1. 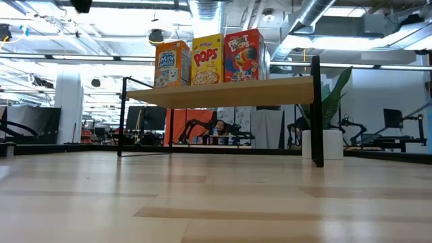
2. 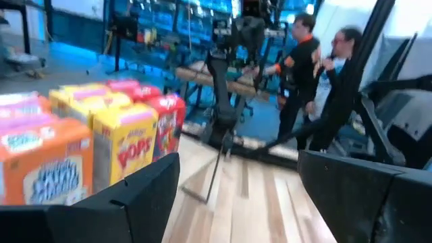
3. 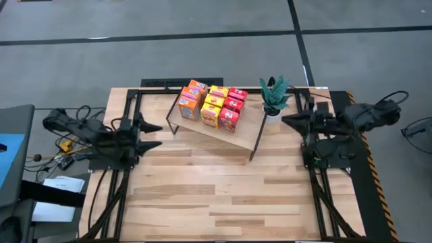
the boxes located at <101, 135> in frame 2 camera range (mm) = 261
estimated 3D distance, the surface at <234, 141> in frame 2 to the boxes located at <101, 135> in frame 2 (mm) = 617
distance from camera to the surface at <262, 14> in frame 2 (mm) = 523
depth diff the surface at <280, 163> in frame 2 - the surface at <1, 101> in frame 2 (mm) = 570
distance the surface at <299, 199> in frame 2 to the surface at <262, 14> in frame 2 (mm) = 516
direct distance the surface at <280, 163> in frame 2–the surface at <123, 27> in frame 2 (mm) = 4048
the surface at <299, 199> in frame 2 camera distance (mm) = 642
